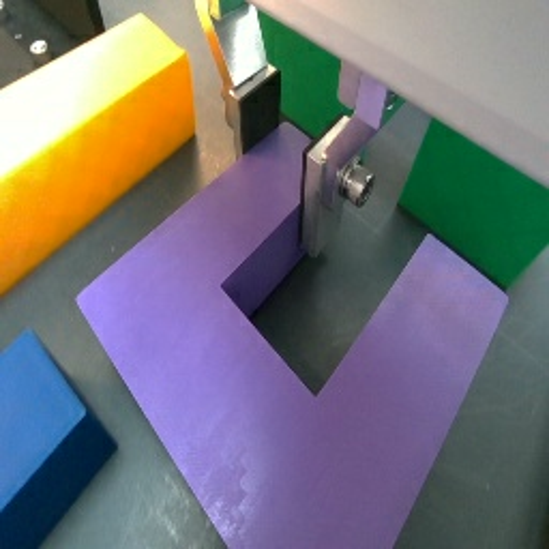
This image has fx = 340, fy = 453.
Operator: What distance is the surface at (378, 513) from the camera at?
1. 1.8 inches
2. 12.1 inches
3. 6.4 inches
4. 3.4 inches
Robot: 4.
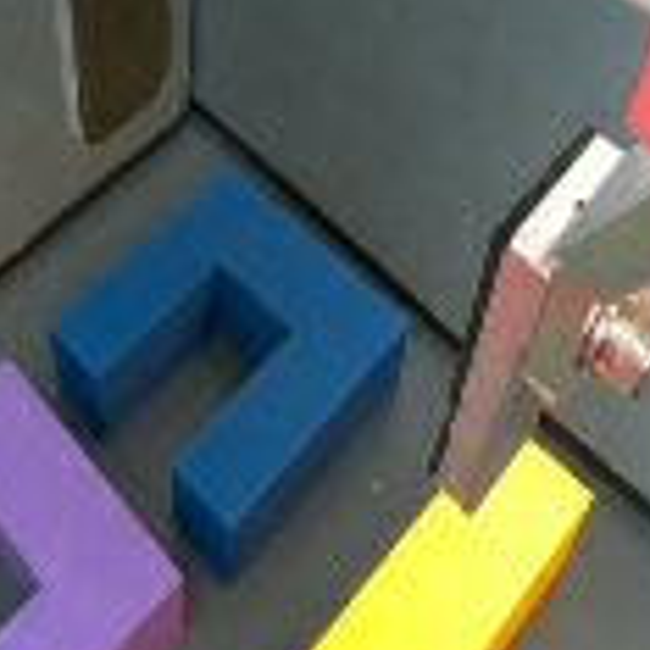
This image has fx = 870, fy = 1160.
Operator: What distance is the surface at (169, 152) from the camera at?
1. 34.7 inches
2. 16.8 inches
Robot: 2.
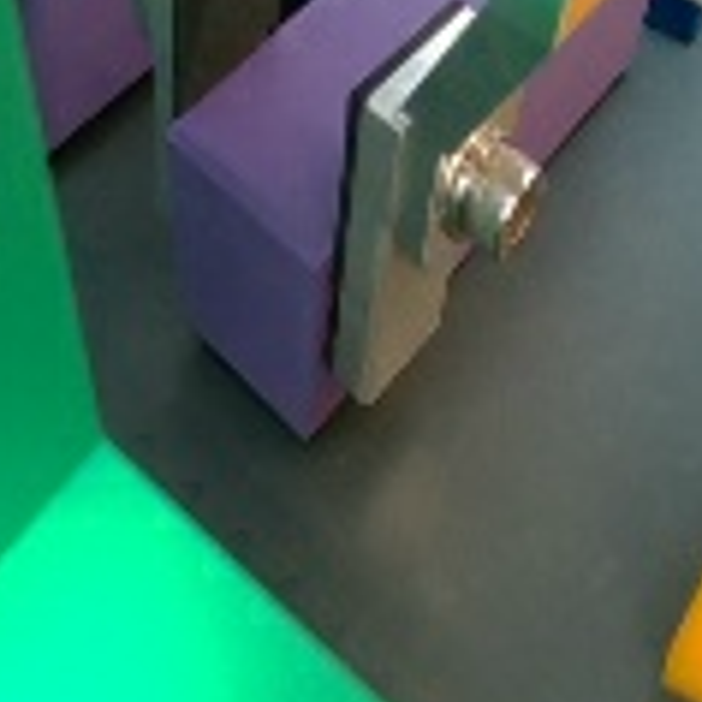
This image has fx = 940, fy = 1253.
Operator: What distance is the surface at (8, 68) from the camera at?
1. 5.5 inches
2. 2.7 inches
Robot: 2.
